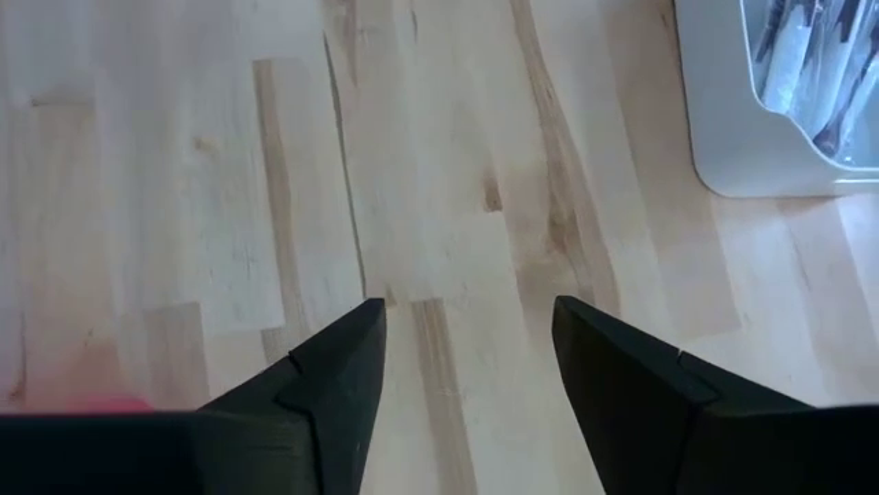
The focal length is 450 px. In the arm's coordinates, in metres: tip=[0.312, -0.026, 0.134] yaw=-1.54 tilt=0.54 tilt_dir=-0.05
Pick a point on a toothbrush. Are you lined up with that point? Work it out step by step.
Toothbrush: pixel (794, 33)
Spot straight below the gripper: (443, 321)
Offset right in the picture: about 0.180 m
Offset up in the picture: about 0.148 m
Picture right, in the arm's axes = (cos(yaw), sin(yaw)) = (cos(-1.54), sin(-1.54)) = (0.031, -1.000)
Picture up, in the arm's axes = (-sin(yaw), cos(yaw)) = (1.000, 0.031)
Move = offset right * picture right + offset up * picture up = 0.180 * (0.031, -1.000) + 0.148 * (1.000, 0.031) = (0.154, -0.175) m
New position = tip + move = (0.312, -0.026) + (0.154, -0.175) = (0.466, -0.201) m
Length of the move = sqrt(0.154^2 + (-0.175)^2) = 0.233 m
Lined up (within 0.02 m)? 0.233 >= 0.02, so no
